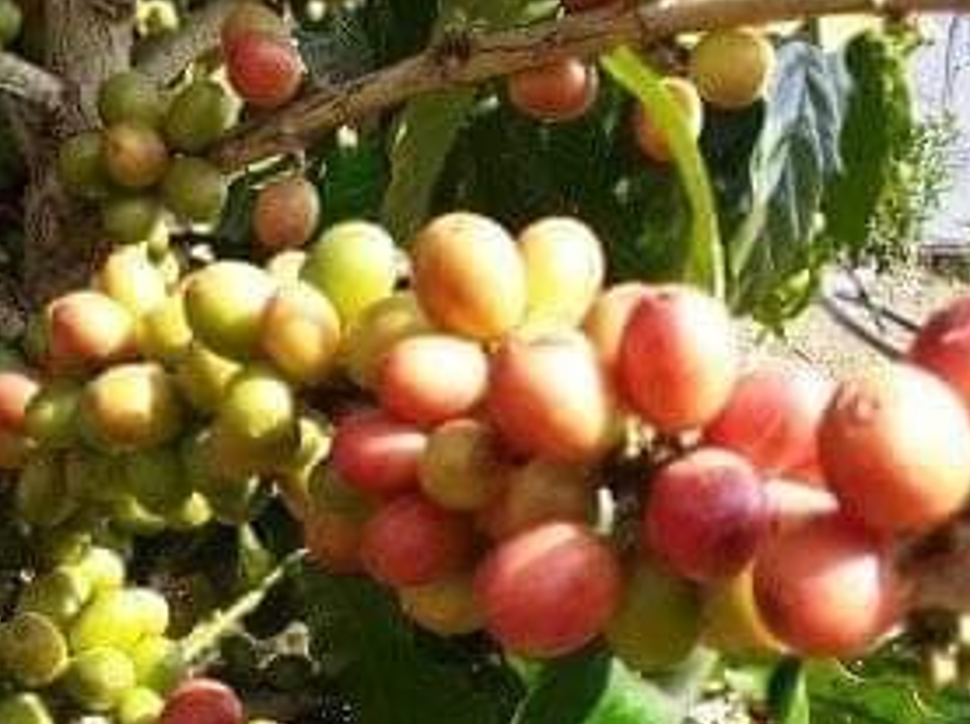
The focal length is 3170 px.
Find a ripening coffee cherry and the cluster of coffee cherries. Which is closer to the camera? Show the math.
Ripening coffee cherry: at (898, 449), depth ≈ 29.5 cm
Cluster of coffee cherries: at (653, 452), depth ≈ 32.7 cm
Comparison: 29.5 < 32.7
Closer to the camera: ripening coffee cherry
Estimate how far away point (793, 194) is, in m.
0.556
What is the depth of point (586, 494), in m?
0.328
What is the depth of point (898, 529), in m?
0.301
